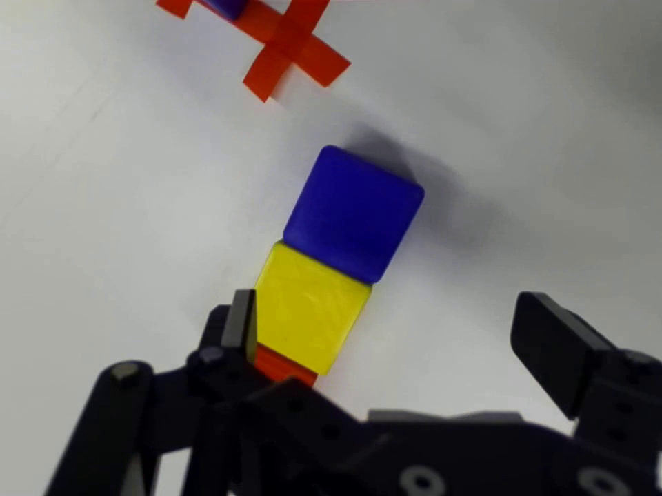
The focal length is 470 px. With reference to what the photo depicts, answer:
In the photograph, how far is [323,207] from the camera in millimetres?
211

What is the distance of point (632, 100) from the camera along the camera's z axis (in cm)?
23.5

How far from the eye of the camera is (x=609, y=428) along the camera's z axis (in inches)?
3.51

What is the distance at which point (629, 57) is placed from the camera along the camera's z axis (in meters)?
0.232

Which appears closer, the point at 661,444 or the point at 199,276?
the point at 661,444

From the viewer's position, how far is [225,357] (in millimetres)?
112

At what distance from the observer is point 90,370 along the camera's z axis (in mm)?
296

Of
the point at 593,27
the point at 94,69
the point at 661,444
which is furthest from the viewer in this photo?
the point at 94,69

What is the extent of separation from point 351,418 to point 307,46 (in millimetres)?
212

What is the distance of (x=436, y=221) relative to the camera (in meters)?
0.255

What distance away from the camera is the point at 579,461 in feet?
0.251

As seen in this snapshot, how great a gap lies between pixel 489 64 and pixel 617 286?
0.128 metres

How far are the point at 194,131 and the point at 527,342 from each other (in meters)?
0.200

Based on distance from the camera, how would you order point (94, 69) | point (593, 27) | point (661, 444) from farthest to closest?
point (94, 69)
point (593, 27)
point (661, 444)

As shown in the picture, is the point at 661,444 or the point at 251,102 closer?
the point at 661,444

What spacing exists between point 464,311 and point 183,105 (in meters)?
0.193

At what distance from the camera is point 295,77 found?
0.251m

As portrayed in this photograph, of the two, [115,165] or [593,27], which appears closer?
[593,27]

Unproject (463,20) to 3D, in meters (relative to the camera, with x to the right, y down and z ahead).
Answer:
(0.064, -0.111, 0.237)

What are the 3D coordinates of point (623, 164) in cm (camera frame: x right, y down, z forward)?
(13.9, -4.0, 23.9)

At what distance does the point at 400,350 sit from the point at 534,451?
0.188 m

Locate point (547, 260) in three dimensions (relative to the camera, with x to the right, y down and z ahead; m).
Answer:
(0.110, 0.006, 0.251)

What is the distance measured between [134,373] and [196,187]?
0.598ft
